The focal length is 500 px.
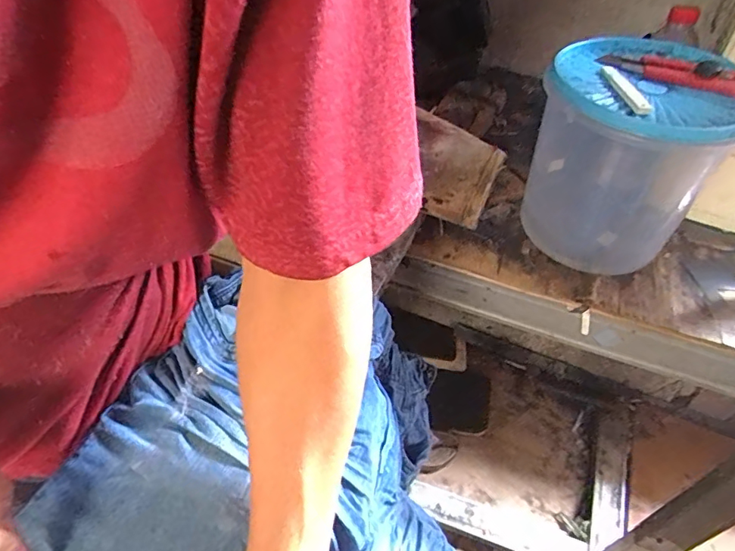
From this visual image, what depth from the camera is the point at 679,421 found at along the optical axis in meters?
1.22

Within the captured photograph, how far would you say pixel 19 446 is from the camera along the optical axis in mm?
364

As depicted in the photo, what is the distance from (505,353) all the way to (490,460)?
0.28m

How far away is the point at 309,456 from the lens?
29.4 centimetres

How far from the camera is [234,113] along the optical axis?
8.82 inches

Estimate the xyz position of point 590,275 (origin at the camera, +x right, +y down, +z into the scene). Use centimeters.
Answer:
(24.8, 0.0, 54.3)

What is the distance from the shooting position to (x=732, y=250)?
583 millimetres

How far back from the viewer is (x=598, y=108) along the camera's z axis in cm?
43.6

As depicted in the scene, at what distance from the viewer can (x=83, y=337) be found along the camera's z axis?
36.0 cm

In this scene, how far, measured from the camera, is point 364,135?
24.0 centimetres

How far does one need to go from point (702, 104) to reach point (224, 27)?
1.421 feet

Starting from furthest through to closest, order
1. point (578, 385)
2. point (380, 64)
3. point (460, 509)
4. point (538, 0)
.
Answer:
point (578, 385)
point (460, 509)
point (538, 0)
point (380, 64)

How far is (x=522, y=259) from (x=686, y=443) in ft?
3.28

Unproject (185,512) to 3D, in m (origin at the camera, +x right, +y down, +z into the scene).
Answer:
(-0.122, 0.160, 0.347)

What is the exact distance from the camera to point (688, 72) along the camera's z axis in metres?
0.43

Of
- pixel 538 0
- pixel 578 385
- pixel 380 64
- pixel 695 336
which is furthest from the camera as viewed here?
pixel 578 385

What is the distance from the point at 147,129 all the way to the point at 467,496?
1.19m

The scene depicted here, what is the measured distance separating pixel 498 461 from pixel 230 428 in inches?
39.93

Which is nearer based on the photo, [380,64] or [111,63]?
[111,63]

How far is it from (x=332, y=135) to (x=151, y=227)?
0.339 ft

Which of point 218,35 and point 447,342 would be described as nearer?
point 218,35

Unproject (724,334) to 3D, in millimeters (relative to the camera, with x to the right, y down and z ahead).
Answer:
(368, 60, 497)

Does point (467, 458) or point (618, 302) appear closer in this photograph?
point (618, 302)
